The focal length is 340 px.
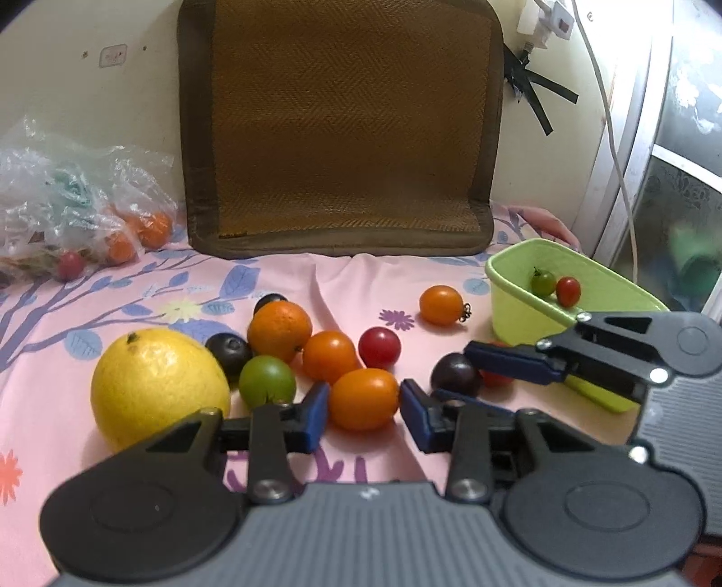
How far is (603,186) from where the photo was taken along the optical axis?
47.5cm

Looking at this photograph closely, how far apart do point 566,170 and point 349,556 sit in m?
0.62

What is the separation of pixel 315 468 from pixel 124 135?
363mm

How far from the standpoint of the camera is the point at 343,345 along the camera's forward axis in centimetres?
17.3

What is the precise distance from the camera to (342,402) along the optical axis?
140 millimetres

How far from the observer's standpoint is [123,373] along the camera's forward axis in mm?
95

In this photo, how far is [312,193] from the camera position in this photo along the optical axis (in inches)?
13.72

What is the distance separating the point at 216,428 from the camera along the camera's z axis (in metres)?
0.08

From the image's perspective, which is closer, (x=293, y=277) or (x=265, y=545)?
(x=265, y=545)

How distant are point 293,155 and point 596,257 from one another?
1.890ft

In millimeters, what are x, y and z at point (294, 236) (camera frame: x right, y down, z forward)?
(-74, -73, 322)

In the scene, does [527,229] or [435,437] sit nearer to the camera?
[435,437]

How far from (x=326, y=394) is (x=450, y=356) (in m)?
0.07

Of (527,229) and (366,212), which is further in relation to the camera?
(527,229)

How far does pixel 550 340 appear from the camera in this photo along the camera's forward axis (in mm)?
146

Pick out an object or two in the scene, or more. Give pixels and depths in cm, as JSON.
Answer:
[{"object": "red tomato", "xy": [380, 347], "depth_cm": 18.5}, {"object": "pink flowered cloth", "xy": [316, 280], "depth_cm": 24.3}, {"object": "green tomato", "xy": [266, 382], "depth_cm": 14.5}, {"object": "light green tub", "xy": [515, 307], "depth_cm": 20.7}, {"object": "big yellow citrus", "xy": [158, 386], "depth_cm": 10.0}, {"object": "brown woven cushion", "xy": [339, 122], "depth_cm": 31.3}]

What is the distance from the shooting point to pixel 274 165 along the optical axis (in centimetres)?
32.0

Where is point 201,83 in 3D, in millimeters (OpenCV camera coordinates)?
(-167, -225, 246)
